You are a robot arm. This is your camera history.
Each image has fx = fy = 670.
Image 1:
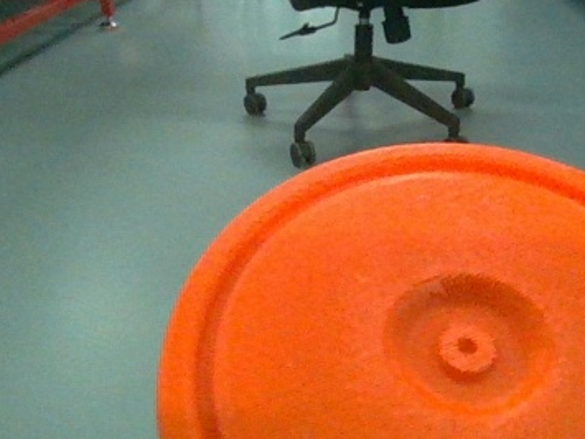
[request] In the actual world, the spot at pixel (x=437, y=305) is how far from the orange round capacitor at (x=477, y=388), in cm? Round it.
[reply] About 1 centimetre apart.
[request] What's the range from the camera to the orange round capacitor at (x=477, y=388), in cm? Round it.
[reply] Its depth is about 6 centimetres.
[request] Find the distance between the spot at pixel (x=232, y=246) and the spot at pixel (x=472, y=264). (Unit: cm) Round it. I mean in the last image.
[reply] Around 2 centimetres.
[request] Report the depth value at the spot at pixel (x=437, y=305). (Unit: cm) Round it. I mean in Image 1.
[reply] The depth is 6 centimetres.
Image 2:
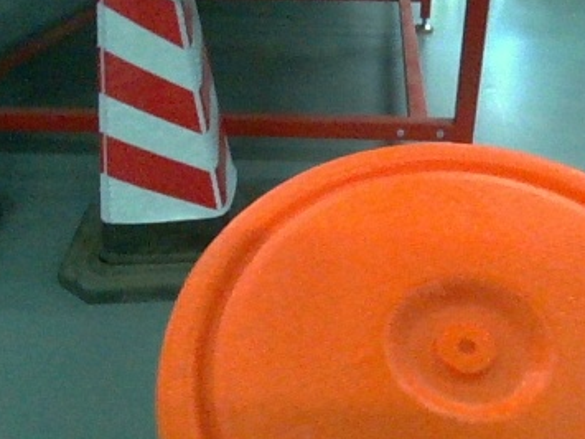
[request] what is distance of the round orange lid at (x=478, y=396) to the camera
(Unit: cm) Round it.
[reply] Looks like 6 centimetres.
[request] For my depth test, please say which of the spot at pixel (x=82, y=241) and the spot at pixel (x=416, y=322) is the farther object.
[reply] Farther: the spot at pixel (x=82, y=241)
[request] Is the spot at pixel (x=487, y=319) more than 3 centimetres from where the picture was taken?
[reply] yes
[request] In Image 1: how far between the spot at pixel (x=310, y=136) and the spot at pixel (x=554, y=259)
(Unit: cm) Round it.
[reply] About 167 centimetres.
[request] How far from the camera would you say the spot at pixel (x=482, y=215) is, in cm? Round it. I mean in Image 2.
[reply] I'd say 6 centimetres.
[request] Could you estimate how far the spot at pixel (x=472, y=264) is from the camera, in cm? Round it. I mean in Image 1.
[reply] Estimated at 6 centimetres.
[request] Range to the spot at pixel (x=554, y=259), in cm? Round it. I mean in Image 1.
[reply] Close to 6 centimetres.
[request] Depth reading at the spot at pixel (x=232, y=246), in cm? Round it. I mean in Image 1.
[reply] The depth is 7 centimetres.
